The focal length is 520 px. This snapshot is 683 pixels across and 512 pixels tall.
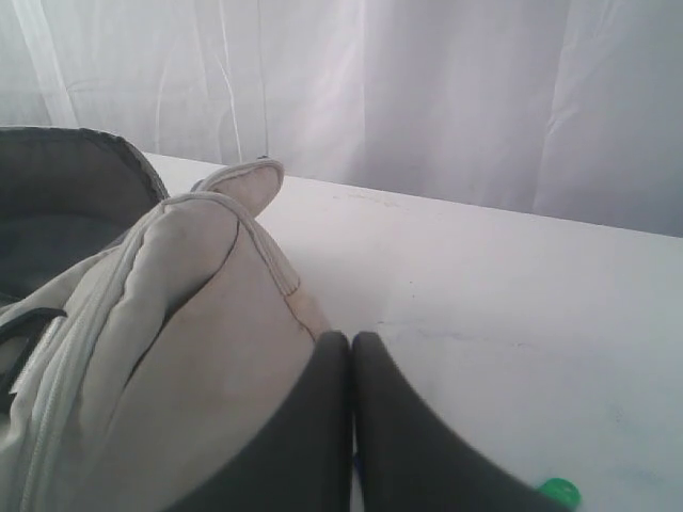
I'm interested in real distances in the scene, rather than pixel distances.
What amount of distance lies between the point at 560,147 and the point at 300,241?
1.179 ft

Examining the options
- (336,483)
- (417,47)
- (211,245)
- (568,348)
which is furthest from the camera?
(417,47)

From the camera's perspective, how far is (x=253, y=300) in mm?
323

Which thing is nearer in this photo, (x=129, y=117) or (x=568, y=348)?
(x=568, y=348)

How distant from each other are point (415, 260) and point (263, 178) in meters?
0.228

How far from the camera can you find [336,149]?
0.785 metres

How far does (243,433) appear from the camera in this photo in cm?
31.8

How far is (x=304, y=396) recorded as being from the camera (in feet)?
0.291

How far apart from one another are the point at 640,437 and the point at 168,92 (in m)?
0.765

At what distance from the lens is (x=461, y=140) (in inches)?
28.25

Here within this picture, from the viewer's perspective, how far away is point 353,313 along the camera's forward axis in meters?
0.508

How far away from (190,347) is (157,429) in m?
0.043

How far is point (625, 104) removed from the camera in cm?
63.8

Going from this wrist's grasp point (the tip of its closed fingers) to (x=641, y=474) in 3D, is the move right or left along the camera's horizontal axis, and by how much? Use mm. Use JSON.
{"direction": "right", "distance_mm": 208}

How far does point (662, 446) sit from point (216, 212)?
0.359 metres

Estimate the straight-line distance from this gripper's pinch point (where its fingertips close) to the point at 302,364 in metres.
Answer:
0.251

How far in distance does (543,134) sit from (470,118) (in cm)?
9.5

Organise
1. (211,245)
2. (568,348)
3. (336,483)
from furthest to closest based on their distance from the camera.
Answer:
(568,348)
(211,245)
(336,483)

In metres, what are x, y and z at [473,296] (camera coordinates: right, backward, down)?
(0.134, -0.531, 0.063)

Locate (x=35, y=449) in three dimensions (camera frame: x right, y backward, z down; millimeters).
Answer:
(-111, -193, 79)

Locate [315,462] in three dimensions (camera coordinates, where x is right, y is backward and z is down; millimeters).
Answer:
(-3, -70, 30)

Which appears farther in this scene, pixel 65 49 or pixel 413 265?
pixel 65 49

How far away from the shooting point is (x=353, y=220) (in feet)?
2.151

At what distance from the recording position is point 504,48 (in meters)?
0.649

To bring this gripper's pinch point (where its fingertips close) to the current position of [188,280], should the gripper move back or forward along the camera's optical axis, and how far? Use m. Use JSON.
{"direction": "forward", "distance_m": 0.158}

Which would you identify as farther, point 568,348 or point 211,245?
point 568,348

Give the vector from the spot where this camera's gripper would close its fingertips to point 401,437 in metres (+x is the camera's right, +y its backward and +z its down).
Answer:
(0.007, 0.044, -0.004)
